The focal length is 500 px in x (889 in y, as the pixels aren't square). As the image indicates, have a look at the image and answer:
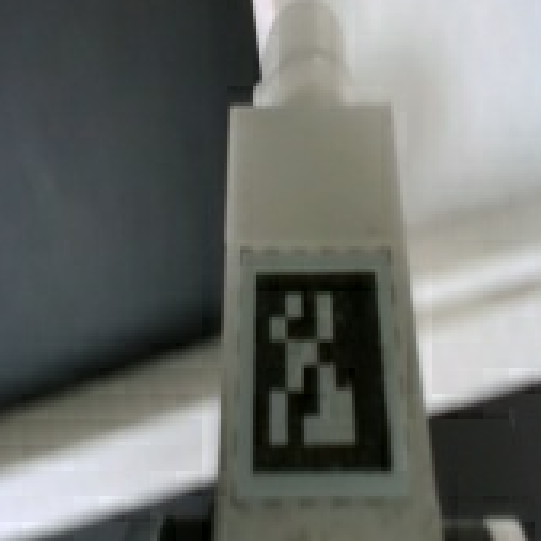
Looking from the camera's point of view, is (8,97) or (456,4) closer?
(456,4)

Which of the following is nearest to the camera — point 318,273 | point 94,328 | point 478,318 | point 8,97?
point 318,273

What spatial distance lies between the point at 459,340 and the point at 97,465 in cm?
14.6

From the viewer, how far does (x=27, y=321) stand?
0.229 metres

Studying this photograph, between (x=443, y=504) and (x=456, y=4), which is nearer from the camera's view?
(x=456, y=4)

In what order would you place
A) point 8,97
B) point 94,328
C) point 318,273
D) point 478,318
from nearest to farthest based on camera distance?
1. point 318,273
2. point 478,318
3. point 8,97
4. point 94,328

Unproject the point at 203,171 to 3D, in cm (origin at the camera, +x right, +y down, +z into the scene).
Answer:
(-2.7, -2.3, 20.7)

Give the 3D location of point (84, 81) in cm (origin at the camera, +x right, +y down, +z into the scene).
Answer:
(-7.3, -4.2, 20.1)

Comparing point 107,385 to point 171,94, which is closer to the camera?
point 171,94

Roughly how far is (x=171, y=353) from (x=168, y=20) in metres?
0.082

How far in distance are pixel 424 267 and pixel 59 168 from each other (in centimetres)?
14.8

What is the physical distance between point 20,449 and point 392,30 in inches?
7.12

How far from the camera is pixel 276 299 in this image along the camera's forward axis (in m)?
0.078

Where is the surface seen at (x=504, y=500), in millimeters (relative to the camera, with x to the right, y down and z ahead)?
(111, 62, 238)

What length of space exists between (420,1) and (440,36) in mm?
11

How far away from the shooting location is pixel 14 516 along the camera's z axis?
218 millimetres

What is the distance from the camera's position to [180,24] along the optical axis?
194 mm

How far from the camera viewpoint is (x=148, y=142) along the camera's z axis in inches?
8.09

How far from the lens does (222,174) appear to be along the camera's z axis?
0.680 ft

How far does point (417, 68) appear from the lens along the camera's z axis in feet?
0.624

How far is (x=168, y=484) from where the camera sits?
0.210 meters

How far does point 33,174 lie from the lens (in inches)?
8.34

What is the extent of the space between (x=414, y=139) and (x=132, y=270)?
0.121 m
